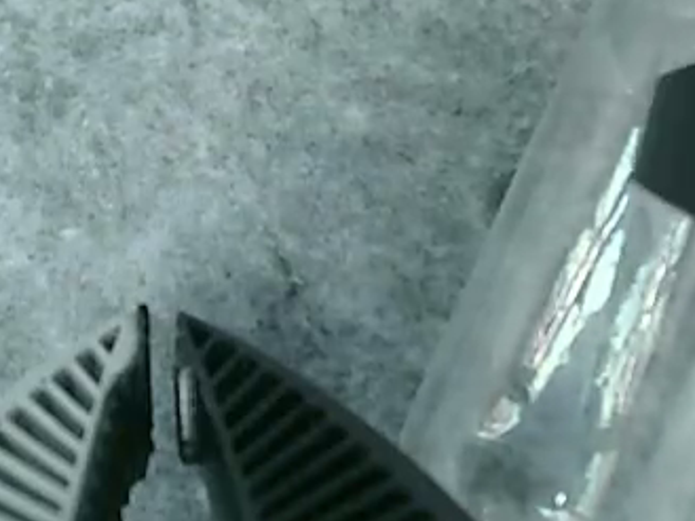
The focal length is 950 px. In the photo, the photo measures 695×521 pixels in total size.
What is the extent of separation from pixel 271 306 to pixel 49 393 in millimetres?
62

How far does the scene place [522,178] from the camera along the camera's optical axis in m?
0.171

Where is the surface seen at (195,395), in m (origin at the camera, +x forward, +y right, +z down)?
(0.112, -0.018, 0.016)

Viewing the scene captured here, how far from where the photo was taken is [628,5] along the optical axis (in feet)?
0.569

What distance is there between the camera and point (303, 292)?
0.165 metres

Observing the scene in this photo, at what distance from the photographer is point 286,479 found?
9.7cm

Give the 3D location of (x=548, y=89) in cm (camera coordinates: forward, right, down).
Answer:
(18.1, 3.7, -3.2)

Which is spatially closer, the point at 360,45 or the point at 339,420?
the point at 339,420

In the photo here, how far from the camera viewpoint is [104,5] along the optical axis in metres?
0.167

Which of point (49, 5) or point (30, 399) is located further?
point (49, 5)

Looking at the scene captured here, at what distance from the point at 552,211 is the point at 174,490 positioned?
0.079 meters

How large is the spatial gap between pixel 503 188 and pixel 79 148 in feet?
0.250

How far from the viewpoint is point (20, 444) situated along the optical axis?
3.80 inches

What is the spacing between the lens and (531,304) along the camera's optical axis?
0.534 feet

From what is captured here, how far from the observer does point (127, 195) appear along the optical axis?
162 millimetres

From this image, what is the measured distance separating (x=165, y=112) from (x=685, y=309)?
0.094 meters

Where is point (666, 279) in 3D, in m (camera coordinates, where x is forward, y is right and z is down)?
(0.165, 0.053, 0.003)

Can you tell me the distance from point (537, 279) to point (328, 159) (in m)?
0.042

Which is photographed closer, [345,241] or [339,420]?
[339,420]

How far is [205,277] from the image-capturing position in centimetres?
16.2

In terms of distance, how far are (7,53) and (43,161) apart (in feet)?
0.068
